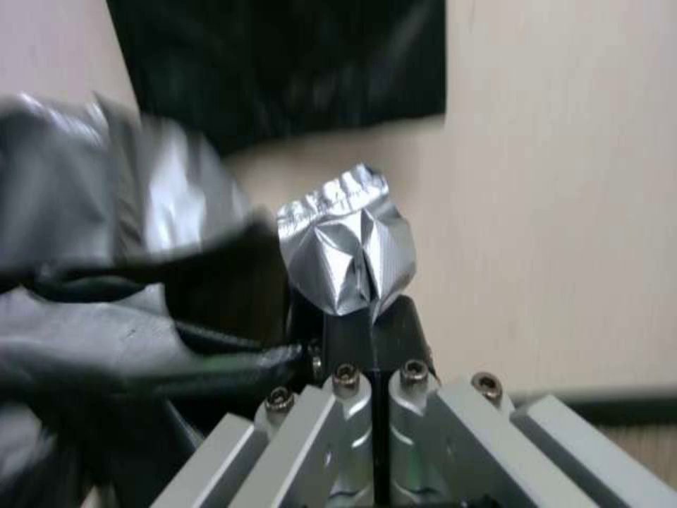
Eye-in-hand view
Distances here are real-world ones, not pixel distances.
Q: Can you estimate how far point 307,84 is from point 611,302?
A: 17.8 inches
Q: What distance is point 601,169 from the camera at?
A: 15.4 inches
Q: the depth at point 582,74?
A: 14.0 inches
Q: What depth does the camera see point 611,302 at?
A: 18.0 inches
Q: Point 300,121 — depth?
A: 14.6 inches
